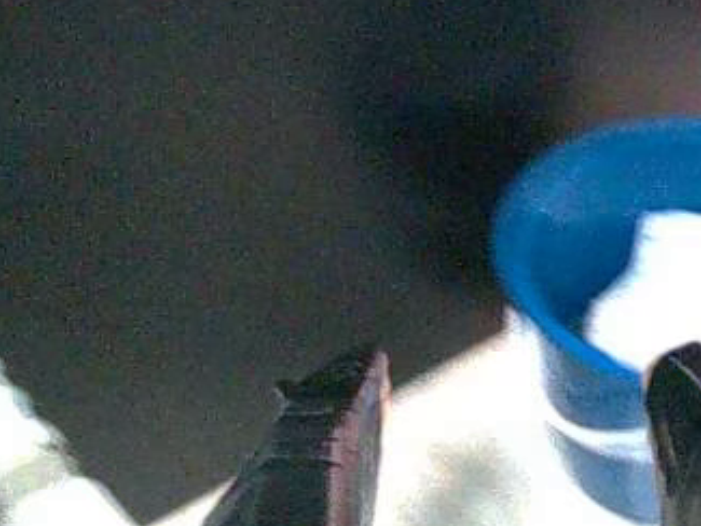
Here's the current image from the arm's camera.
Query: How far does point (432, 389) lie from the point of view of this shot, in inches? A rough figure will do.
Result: 34 inches.
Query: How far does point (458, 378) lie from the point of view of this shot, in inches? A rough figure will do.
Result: 34 inches.
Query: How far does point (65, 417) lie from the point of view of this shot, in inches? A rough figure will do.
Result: 27 inches.
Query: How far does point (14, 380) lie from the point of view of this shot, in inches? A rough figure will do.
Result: 25 inches.
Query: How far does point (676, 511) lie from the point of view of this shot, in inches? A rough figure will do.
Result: 3 inches.
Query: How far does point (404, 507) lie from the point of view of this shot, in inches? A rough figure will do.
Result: 31 inches.
